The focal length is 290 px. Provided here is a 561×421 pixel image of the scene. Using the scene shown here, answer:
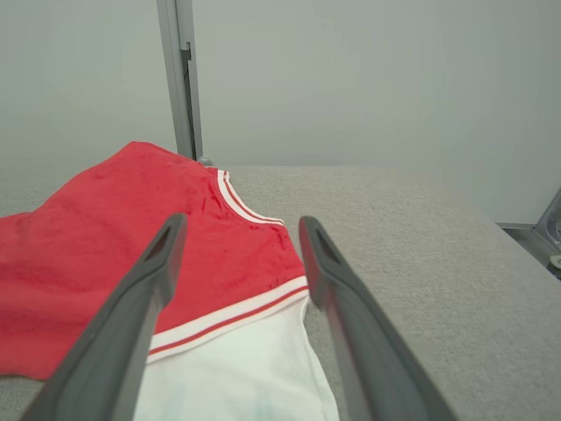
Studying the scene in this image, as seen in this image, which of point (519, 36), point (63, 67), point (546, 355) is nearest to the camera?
point (546, 355)

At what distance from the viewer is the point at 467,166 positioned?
783mm

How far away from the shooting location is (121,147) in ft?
2.170

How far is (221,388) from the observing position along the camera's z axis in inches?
6.48

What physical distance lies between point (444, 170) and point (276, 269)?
2.337ft

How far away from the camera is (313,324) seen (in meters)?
0.216

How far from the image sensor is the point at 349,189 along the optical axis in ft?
1.269

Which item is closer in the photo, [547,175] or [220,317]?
[220,317]

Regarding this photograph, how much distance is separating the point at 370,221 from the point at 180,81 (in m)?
0.511

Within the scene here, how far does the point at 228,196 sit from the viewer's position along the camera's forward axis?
32.5cm

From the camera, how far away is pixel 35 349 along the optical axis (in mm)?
167

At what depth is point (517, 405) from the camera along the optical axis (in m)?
0.191

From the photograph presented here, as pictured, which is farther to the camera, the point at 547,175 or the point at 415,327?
the point at 547,175

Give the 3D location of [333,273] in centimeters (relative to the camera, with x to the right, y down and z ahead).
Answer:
(1.5, 1.8, 8.5)

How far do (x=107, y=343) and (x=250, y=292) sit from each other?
0.539 ft

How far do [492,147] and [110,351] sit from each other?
0.913 m

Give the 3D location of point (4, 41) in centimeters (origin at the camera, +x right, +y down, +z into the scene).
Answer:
(-57.0, -35.3, 50.2)

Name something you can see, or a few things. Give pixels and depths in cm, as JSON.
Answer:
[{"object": "garment", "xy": [48, 281], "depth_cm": 19.5}]
